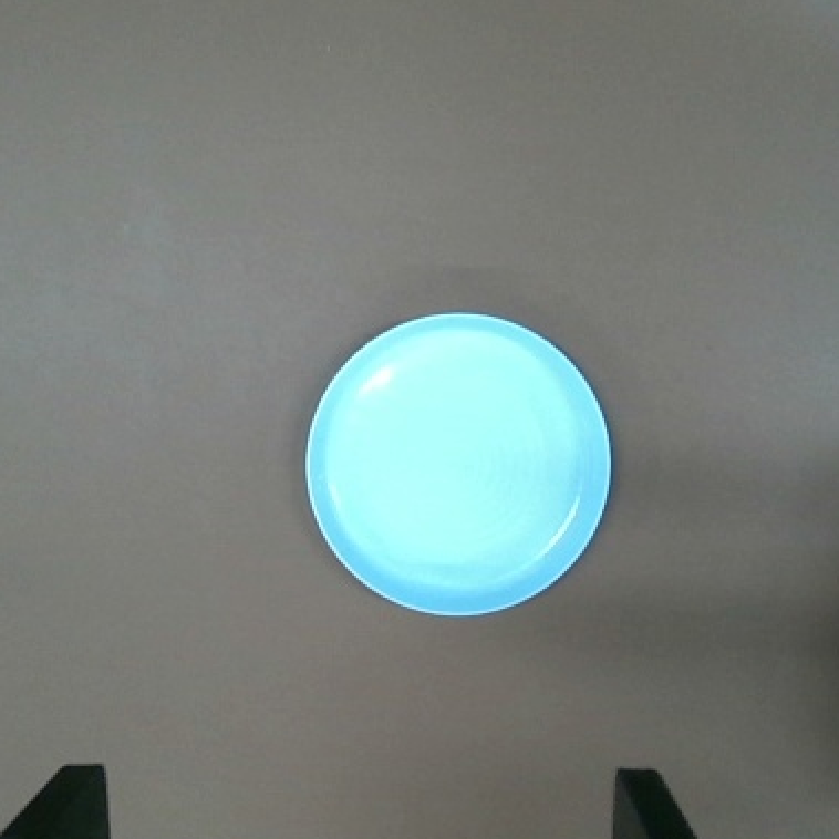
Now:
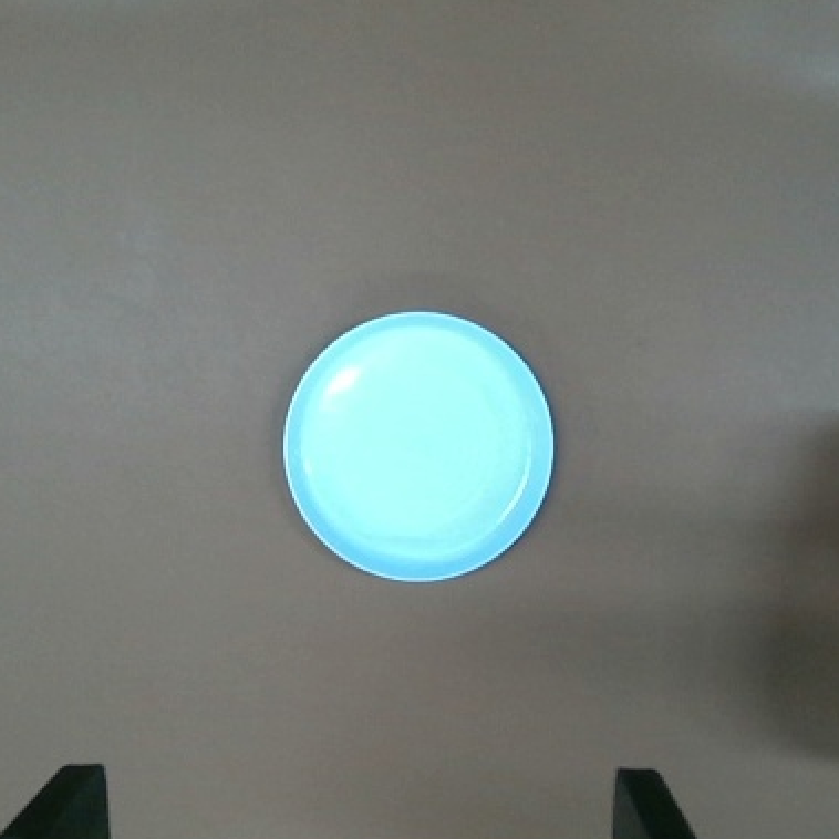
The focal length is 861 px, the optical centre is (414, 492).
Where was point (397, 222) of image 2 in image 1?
[434, 210]
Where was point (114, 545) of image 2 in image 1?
[119, 570]
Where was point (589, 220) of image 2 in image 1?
[653, 206]
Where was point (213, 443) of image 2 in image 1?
[228, 459]
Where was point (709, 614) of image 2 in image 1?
[783, 652]
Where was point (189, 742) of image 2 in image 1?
[202, 785]
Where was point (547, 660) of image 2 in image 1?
[599, 702]
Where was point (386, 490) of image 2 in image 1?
[420, 512]
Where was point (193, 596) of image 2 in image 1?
[207, 627]
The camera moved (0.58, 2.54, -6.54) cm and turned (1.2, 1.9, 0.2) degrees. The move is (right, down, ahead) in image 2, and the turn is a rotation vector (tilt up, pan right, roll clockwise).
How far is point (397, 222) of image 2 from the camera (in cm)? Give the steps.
Same point in image 1: (434, 210)
Lens distortion: small
With the camera's turn undone = (434, 210) rotated by (-1.2, -1.9, -0.2) degrees = (404, 230)
Parallax in y = 230 − 222 = 8 px, too small to triangulate
Depth ≈ 59.5 cm
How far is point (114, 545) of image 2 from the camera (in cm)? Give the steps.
Same point in image 1: (119, 570)
Lens distortion: small
With the camera's turn undone = (119, 570) rotated by (-1.2, -1.9, -0.2) degrees = (86, 590)
Parallax in y = 590 − 545 = 45 px
Pixels from centre = 590 − 492 = 98 px
Depth = (focal length × move down − pixels from centre × move ahead) / parallax = (861 × 2.54 − 98 × (-6.54)) / 45 = (2186.94 − (-640.92)) / 45 = 2827.86 / 45 = 62.8 cm
